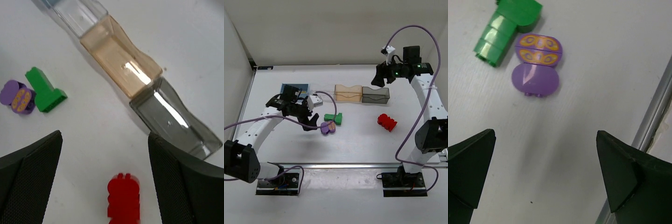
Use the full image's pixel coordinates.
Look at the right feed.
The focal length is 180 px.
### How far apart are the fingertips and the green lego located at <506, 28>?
About 6.3 in from the green lego located at <506, 28>.

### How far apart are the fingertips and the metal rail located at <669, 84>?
About 10.4 in from the metal rail located at <669, 84>.

